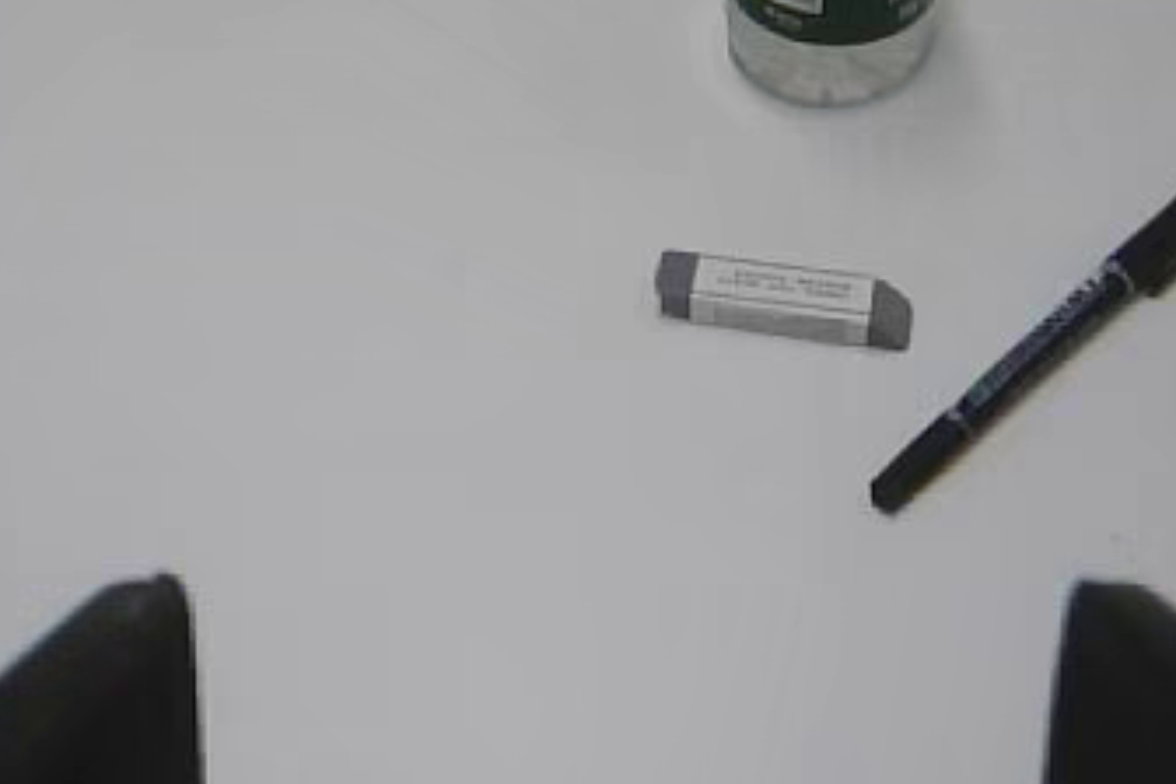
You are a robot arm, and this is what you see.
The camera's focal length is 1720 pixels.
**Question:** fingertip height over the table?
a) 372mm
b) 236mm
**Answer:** b

